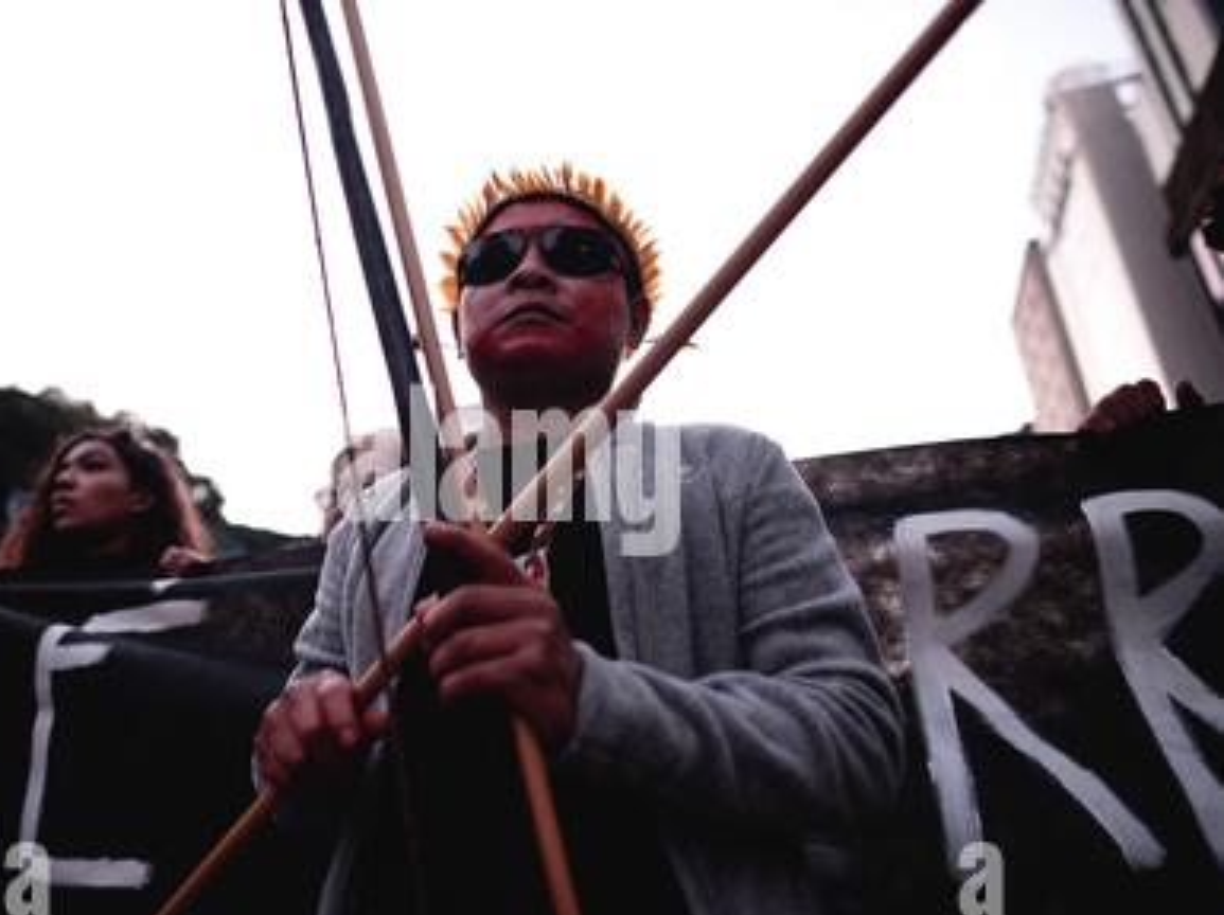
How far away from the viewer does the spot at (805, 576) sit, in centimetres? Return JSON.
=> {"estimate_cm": 97}
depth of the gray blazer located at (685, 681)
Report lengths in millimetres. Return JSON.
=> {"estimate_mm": 864}
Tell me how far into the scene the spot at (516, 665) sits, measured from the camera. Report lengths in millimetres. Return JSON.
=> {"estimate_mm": 749}
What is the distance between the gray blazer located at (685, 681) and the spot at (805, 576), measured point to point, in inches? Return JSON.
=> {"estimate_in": 8}
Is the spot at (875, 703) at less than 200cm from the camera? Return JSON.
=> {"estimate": true}
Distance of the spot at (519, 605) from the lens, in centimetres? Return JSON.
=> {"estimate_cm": 77}
